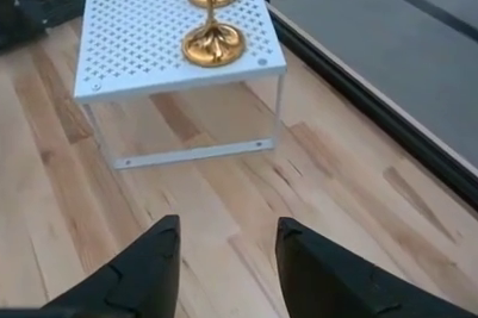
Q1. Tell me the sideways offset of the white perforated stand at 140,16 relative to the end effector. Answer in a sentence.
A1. The side-to-side move that centers the gripper on the white perforated stand at 140,16 is 7.4cm to the left.

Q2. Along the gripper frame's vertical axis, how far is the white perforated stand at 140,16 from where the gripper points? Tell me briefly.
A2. It's 6.3cm up.

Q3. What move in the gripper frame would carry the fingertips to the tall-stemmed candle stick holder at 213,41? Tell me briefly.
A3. Shift 1.1cm to the right, 3.7cm up and 32.3cm forward.

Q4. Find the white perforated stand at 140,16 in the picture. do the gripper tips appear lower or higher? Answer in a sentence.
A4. In the picture, the gripper tips appear lower than the white perforated stand at 140,16.

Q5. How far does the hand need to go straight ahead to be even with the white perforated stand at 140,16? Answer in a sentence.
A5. The white perforated stand at 140,16 lies ahead of the gripper tips, along the gripper axis, by 39.9cm.

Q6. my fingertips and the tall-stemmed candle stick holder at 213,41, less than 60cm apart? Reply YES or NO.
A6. YES

